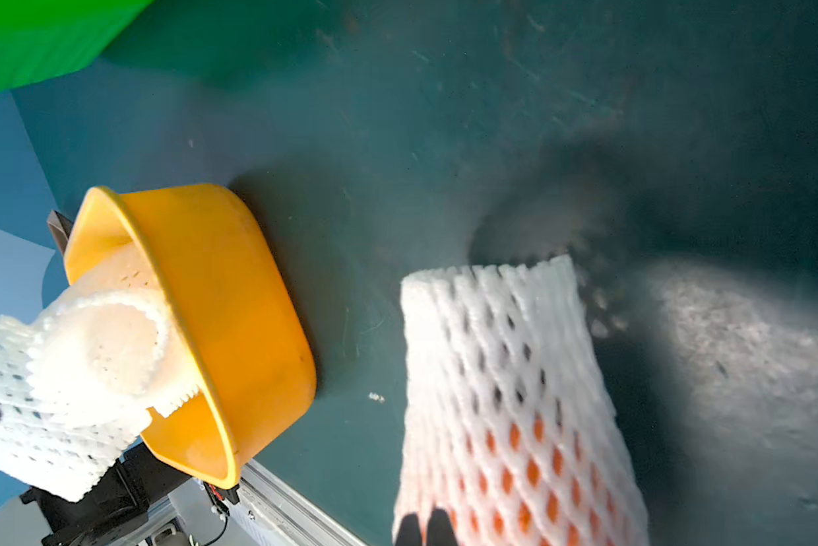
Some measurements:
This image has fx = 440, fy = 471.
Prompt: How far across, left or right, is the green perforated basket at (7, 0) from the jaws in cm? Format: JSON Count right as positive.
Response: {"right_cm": -16.3}

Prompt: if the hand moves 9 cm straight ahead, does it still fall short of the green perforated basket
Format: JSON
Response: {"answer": true}

